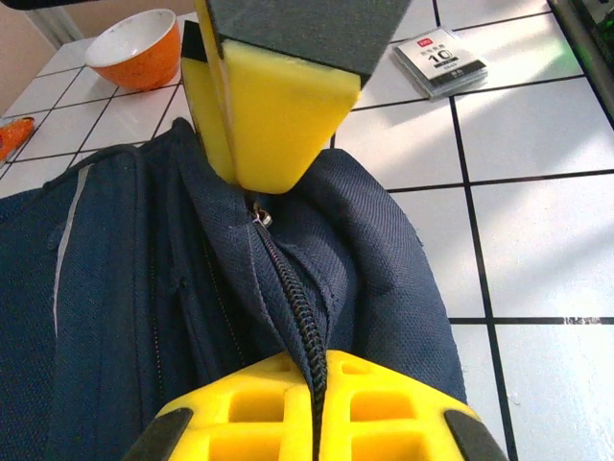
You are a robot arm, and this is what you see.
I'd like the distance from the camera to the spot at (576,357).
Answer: Its depth is about 0.188 m.
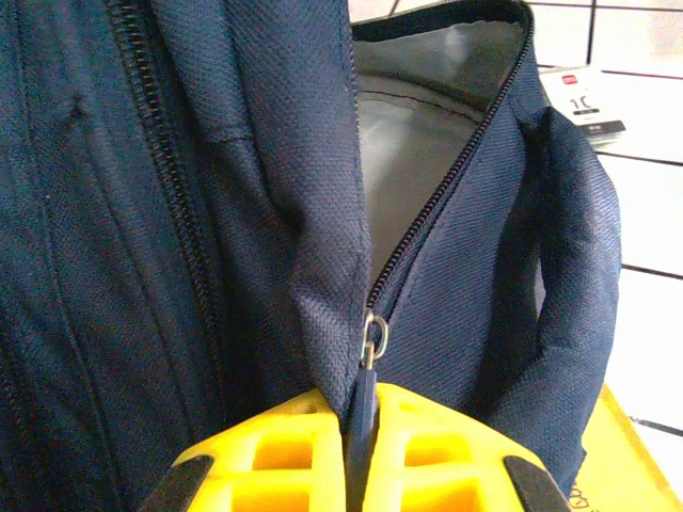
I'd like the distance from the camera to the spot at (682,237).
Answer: Its depth is about 0.285 m.
